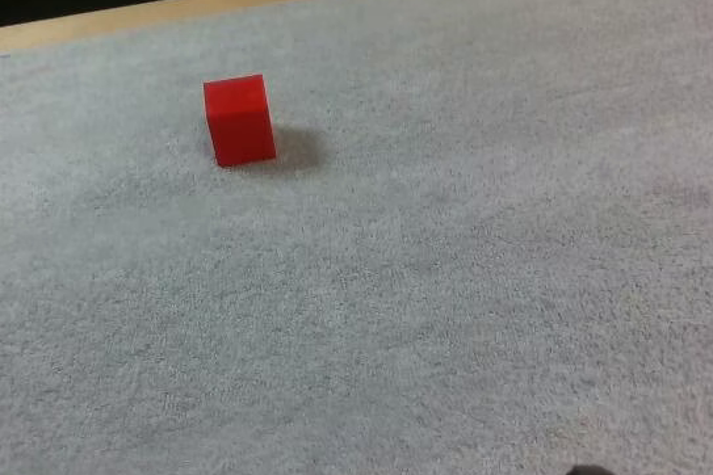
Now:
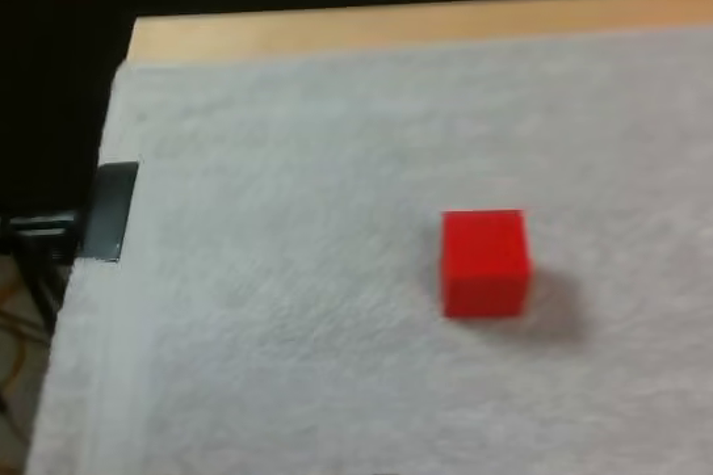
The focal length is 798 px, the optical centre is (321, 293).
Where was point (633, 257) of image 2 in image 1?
[358, 112]
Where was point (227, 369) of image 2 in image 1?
[45, 223]
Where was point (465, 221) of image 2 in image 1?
[220, 86]
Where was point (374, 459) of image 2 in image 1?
[161, 257]
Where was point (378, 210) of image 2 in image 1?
[167, 114]
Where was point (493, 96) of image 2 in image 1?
[256, 37]
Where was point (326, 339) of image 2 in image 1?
[125, 194]
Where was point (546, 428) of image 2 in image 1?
[292, 217]
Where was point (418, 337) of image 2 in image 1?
[197, 182]
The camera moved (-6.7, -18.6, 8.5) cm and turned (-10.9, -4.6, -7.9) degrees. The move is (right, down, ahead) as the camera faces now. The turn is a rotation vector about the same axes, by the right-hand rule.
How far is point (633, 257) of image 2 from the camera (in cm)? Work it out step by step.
Match in image 1: (358, 112)
Lens distortion: small
Corrected for the turn = (358, 112) rotated by (10.9, 4.6, 7.9) degrees = (464, -47)
Shift in y = -47 - 257 = -304 px
Pixels from centre = -47 - 293 = -340 px
Depth = (focal length × move down - pixels from centre × move ahead) / shift = (798 × (-18.6) - (-340) × 8.5) / (-304) = (-14842.8 - (-2890)) / (-304) = -11952.8 / (-304) = 39.3 cm
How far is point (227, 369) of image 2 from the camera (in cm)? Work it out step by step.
Match in image 1: (45, 223)
Lens distortion: small
Corrected for the turn = (45, 223) rotated by (10.9, 4.6, 7.9) degrees = (128, 35)
Shift in y = 35 - 369 = -334 px
Pixels from centre = 35 - 293 = -258 px
Depth = (focal length × move down - pixels from centre × move ahead) / shift = (798 × (-18.6) - (-258) × 8.5) / (-334) = (-14842.8 - (-2193)) / (-334) = -12649.8 / (-334) = 37.9 cm
